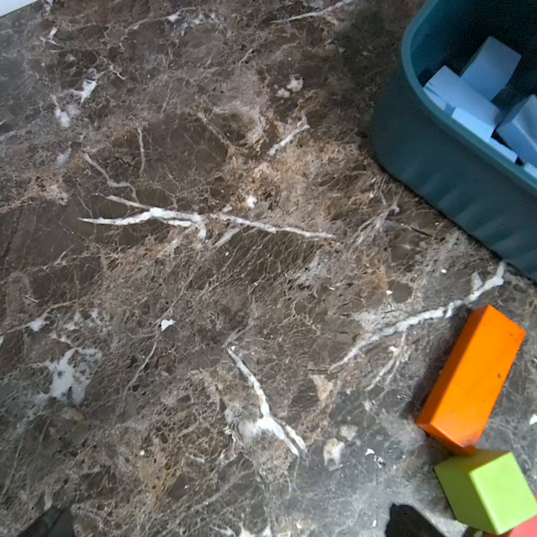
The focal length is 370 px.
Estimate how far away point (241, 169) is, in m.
0.261
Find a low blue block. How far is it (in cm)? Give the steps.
Position in the image: (494, 61)
Edges: (473, 56), (508, 80)
Size in pixels = √((508 - 473)² + (80 - 56)²) = 42 px
True size ≈ 3.1 cm
Distance from the camera = focal length · true size / size in pixels = 370 · 3.1 / 42 = 27.3 cm
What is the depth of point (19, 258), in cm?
22.4
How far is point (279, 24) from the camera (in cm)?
30.5
